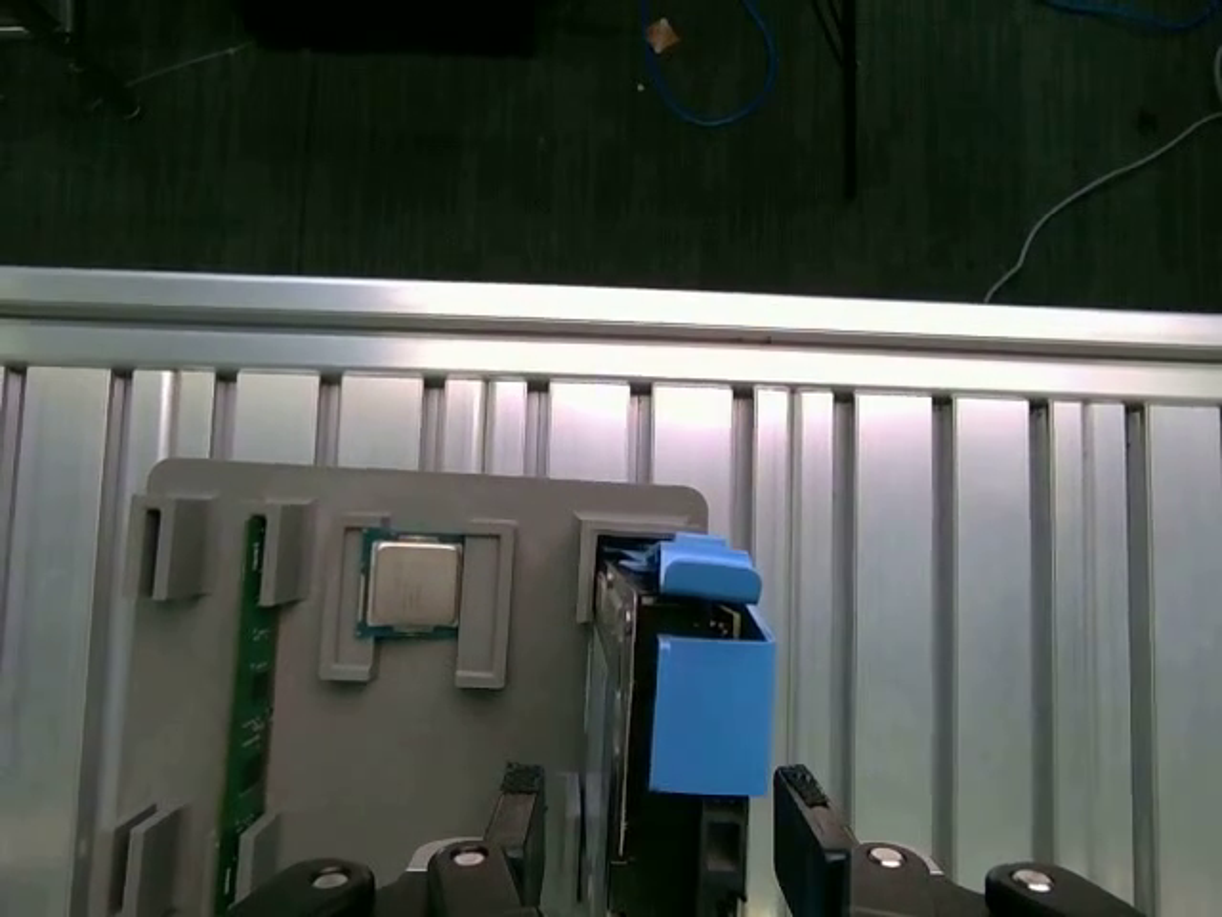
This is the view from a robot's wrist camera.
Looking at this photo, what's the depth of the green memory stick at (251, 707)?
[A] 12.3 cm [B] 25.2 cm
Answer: B
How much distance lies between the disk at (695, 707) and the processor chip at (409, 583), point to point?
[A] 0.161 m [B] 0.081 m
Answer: A
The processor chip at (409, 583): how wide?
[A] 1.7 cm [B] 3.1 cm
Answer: B
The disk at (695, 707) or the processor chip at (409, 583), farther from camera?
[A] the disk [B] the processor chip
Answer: B
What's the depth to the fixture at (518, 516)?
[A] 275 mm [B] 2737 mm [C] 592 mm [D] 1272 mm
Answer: A
